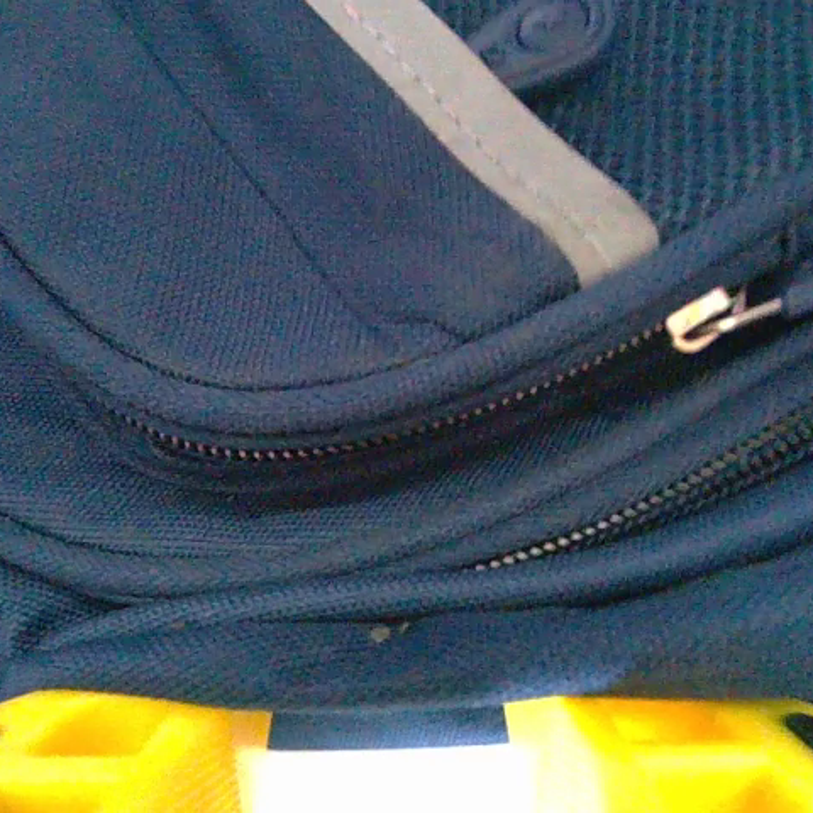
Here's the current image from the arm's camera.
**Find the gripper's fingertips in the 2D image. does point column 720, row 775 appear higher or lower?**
lower

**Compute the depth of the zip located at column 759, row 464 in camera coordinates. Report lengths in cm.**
7.5

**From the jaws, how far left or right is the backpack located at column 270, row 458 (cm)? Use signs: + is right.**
-1.5

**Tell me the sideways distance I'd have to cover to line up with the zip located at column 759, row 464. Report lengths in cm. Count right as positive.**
+4.2

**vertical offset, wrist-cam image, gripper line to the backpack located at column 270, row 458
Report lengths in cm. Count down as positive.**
-3.0

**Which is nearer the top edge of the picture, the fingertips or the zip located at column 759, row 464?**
the zip located at column 759, row 464

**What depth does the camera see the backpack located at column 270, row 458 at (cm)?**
8.3

